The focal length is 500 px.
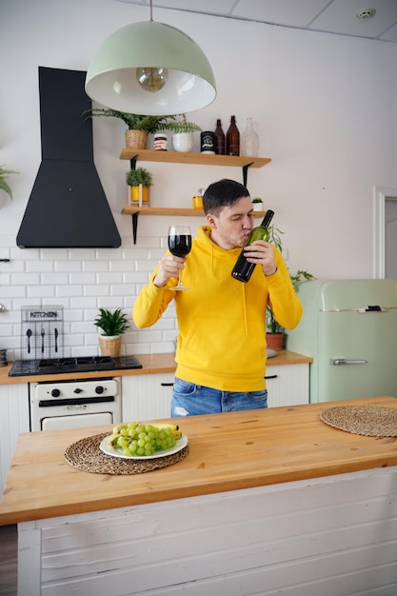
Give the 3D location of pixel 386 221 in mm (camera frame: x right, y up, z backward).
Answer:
(1620, 662, -4355)

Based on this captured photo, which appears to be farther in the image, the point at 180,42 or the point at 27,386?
the point at 27,386

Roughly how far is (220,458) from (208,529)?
210 mm

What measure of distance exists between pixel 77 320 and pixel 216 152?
1559 millimetres

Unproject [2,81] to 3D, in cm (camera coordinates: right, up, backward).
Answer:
(-129, 142, -331)

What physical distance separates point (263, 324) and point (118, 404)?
1292 millimetres

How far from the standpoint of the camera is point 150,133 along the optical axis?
11.6 feet

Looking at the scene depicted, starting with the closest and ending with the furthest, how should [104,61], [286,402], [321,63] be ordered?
[104,61], [286,402], [321,63]

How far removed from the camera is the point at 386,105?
425 cm

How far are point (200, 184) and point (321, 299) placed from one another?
4.07 feet

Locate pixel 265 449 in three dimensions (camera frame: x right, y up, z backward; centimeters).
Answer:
(19, -44, -147)

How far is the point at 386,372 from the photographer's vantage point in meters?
3.43

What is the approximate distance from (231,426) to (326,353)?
5.78 ft

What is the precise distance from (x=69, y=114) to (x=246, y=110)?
136 cm

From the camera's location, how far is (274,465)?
136 centimetres

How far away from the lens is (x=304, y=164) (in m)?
4.01

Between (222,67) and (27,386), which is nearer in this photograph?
(27,386)

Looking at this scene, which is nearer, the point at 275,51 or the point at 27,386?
the point at 27,386

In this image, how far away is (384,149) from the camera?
4.26 meters

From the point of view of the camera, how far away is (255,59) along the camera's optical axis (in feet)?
12.7

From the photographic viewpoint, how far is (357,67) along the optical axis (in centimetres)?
415

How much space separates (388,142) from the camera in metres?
4.27

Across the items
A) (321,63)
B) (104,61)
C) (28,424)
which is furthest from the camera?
(321,63)
